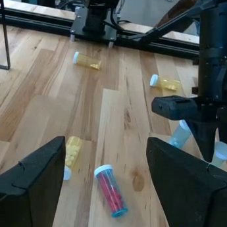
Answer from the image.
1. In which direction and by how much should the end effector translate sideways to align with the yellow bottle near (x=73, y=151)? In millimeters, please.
Left by 37 millimeters.
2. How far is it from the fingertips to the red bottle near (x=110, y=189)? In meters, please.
0.184 meters.
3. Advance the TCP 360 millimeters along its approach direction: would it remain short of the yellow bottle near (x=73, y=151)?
No.
